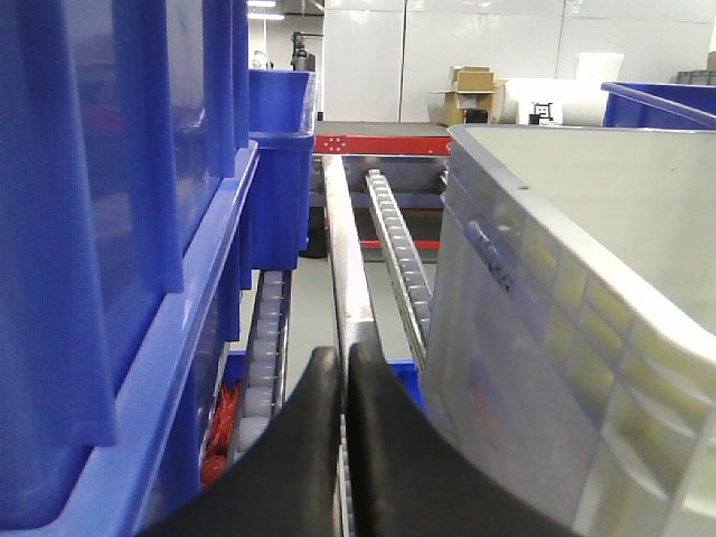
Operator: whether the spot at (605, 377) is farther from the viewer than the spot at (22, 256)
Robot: Yes.
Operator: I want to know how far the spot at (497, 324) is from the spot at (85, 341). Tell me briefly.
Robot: Somewhere around 20.5 cm.
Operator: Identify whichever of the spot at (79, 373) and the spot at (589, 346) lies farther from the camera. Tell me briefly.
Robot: Farther: the spot at (589, 346)
